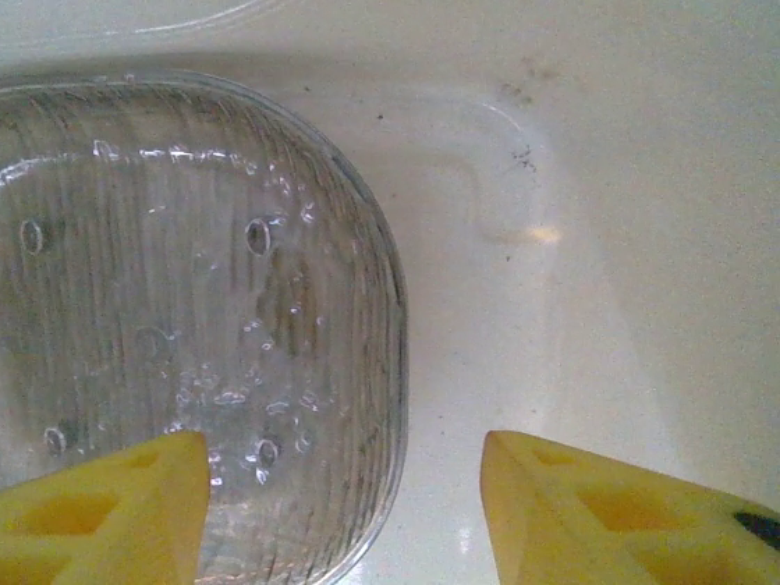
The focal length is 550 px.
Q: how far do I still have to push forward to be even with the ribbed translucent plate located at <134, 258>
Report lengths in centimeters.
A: The forward offset of the ribbed translucent plate located at <134, 258> from the gripper's fingertips along the gripper's pointing direction is 7 cm.
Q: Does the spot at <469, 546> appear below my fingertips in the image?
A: Yes.
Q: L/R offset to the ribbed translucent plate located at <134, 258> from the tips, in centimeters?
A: The lateral move that lines the hand up with the ribbed translucent plate located at <134, 258> is 6 cm to the left.
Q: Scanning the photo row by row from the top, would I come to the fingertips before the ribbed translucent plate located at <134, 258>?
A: No.
